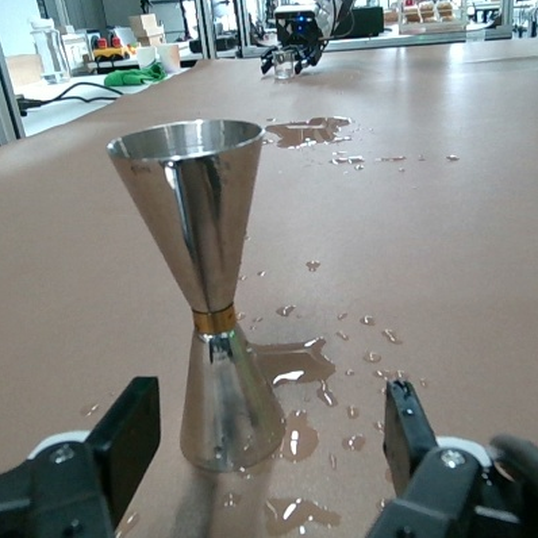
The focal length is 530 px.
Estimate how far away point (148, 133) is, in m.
0.17
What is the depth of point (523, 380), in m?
0.22
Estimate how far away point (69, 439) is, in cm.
11.9
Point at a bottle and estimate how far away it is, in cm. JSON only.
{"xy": [46, 37], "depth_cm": 169.3}
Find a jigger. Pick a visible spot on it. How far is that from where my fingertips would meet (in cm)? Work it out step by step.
Where the fingertips would meet: pixel (271, 417), depth ~ 16.4 cm
Jigger: pixel (187, 172), depth ~ 14.4 cm
Ahead = object depth - fingertip depth = 14.4 - 16.4 = -2.0 cm
Right of the fingertips ~ -2.2 cm
Down from the fingertips ~ -7.5 cm
Straight-line distance = sqrt(ahead**2 + right**2 + down**2) = sqrt((-2.0)**2 + (-2.2)**2 + (-7.5)**2) = 8.1 cm
